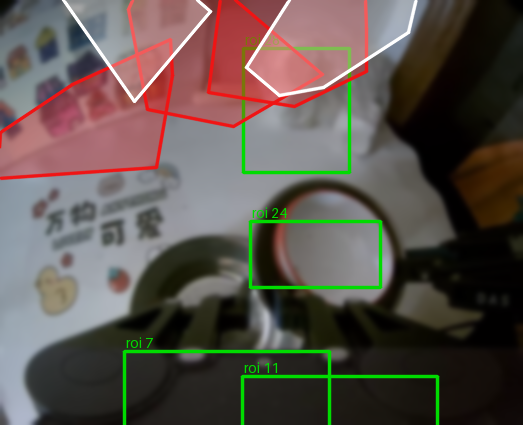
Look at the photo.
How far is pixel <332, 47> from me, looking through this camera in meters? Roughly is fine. Roughly 0.25 m.
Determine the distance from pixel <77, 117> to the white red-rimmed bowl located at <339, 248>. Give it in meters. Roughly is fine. Roughly 0.42 m.
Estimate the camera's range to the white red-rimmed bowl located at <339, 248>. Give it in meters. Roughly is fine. Roughly 0.18 m.
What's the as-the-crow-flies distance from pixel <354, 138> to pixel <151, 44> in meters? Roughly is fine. Roughly 0.32 m.
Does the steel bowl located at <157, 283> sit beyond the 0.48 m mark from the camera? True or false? False.
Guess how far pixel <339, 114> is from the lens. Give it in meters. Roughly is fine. Roughly 0.31 m.
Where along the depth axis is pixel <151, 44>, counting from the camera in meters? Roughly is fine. Roughly 0.24 m.
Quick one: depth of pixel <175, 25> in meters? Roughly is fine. Roughly 0.23 m.
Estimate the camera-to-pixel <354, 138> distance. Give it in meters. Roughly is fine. Roughly 0.32 m.
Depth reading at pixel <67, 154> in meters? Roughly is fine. Roughly 0.28 m.
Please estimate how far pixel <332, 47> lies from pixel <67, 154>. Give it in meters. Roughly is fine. Roughly 0.42 m.
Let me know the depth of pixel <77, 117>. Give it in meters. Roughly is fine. Roughly 0.28 m.
